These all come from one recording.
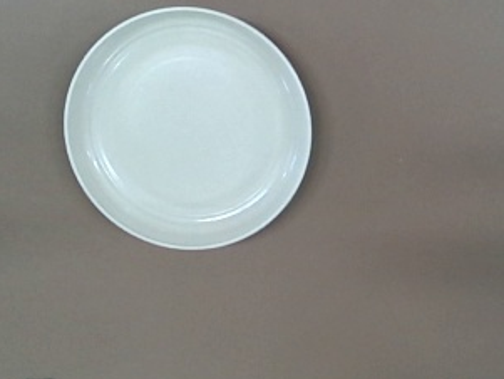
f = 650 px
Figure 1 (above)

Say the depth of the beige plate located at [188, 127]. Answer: It's 55 centimeters away.
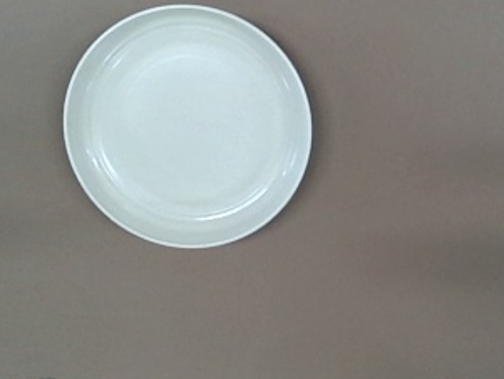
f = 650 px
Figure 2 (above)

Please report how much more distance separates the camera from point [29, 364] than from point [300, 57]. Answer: About 10 centimeters further away.
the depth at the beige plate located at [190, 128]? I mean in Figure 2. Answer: About 54 centimeters.
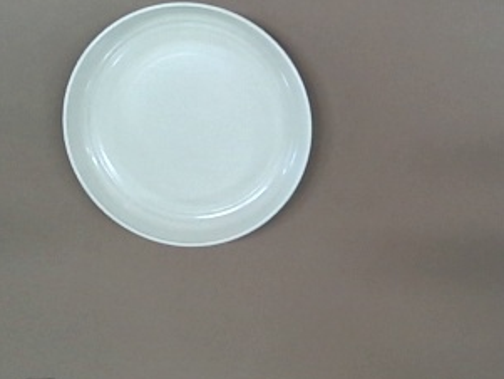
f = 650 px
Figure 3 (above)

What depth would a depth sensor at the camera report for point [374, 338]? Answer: I'd say 59 centimeters.
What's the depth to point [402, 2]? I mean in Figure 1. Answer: 51 centimeters, roughly.
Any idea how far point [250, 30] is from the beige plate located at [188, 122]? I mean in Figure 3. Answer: Straight line: 9 centimeters.
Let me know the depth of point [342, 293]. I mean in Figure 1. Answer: Somewhere near 58 centimeters.
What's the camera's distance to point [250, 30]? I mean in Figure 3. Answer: I'd say 50 centimeters.
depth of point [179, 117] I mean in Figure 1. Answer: It's 54 centimeters away.
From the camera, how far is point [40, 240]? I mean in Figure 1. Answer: 59 centimeters from the camera.
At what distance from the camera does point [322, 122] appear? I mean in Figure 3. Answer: Approximately 54 centimeters.
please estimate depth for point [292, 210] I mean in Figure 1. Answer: Its depth is about 56 centimeters.
